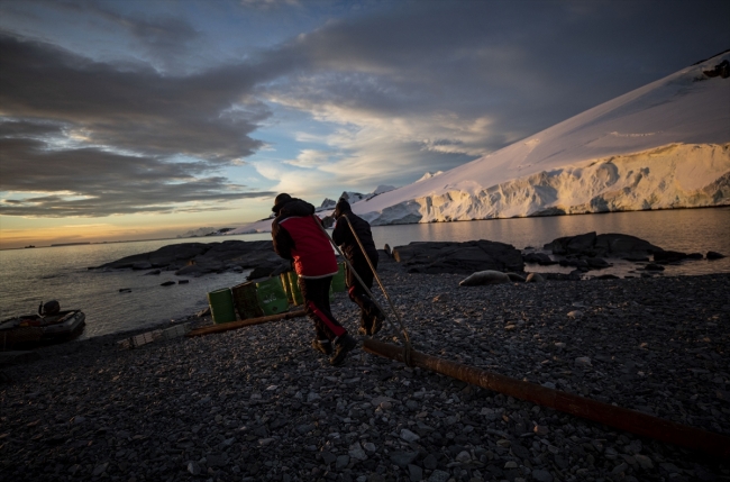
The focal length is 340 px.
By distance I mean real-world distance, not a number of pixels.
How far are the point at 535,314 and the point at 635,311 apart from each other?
1.97m

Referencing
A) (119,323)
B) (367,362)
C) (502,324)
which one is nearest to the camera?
(367,362)

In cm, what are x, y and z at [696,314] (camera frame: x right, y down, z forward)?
(654, 144, 667)

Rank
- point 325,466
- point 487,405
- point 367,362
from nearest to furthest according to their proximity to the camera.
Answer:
point 325,466 < point 487,405 < point 367,362

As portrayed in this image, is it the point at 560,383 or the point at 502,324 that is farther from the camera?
the point at 502,324

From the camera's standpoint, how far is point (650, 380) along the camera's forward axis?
4262 millimetres

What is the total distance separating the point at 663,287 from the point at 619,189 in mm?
86772

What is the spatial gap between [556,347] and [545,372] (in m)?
1.00

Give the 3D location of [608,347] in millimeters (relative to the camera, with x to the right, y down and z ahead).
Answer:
(3875, 1700, 5395)

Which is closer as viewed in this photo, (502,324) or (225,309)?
(502,324)

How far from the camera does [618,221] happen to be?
6144 centimetres

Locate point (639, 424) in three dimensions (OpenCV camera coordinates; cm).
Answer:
(250, 167, 309)

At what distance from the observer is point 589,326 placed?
6.38 metres

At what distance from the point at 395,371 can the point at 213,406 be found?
261 cm

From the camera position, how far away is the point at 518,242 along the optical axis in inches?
1775

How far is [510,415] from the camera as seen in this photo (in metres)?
3.72

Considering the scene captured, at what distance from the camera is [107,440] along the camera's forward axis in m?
4.10

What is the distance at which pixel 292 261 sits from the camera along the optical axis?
5953mm

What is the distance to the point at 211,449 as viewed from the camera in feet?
12.0

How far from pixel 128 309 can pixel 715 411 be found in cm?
2529

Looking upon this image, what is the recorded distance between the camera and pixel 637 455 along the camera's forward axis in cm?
297

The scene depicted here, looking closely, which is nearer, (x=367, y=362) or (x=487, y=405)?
(x=487, y=405)

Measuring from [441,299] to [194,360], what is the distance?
265 inches
